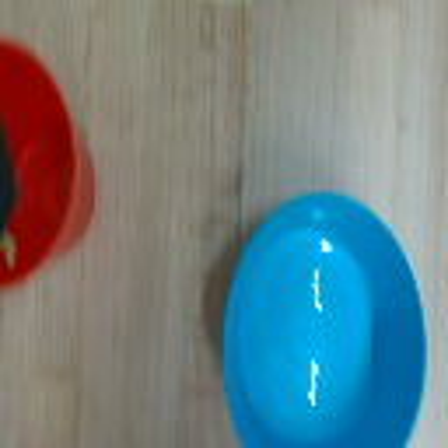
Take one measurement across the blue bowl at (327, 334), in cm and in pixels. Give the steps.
True size ≈ 12.1 cm
Edge pixels: (225, 320), (421, 320)
Size in pixels = 421 − 225 = 196 px
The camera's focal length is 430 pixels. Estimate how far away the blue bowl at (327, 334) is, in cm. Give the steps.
Depth = focal length × true size ÷ size in pixels = 430 × 12.1 ÷ 196 = 26.5 cm
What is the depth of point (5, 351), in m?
0.294
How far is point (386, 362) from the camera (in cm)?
27.9
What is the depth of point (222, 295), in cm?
29.7
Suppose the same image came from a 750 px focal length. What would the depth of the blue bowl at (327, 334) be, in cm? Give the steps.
Depth = focal length × true size ÷ size in pixels = 750 × 12.1 ÷ 196 = 46.3 cm
